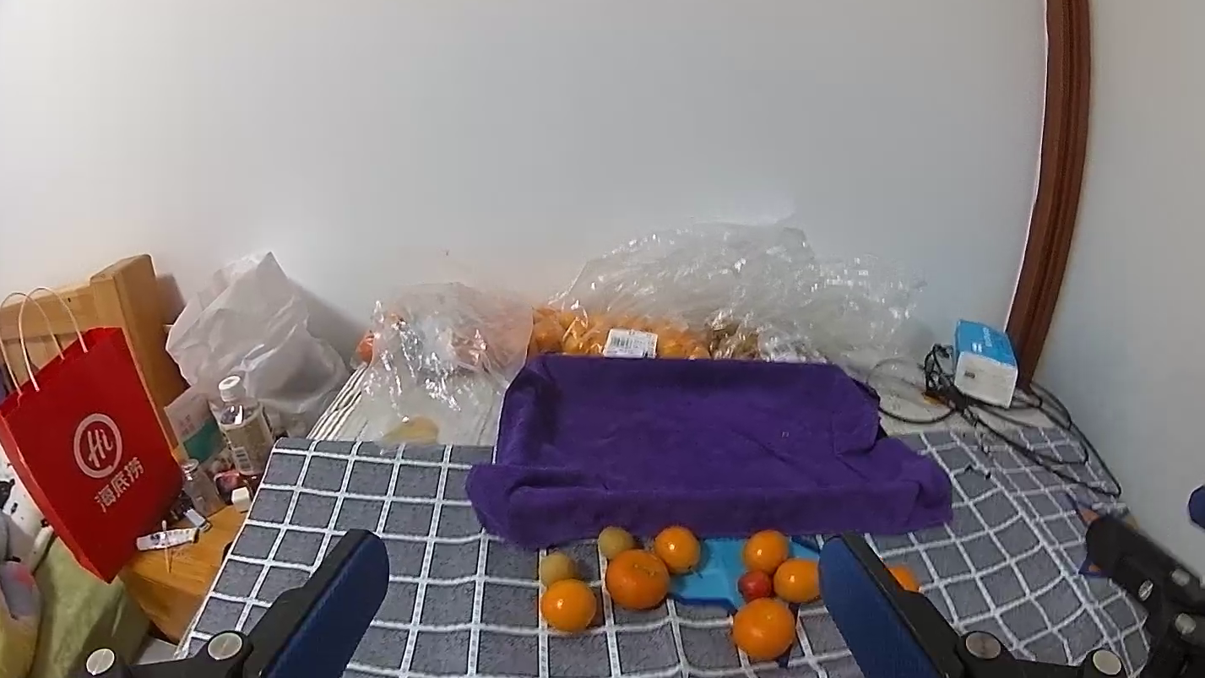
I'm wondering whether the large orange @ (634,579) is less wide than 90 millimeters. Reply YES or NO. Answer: YES
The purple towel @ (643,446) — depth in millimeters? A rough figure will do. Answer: 455
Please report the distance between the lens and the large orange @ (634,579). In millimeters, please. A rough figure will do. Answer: 305
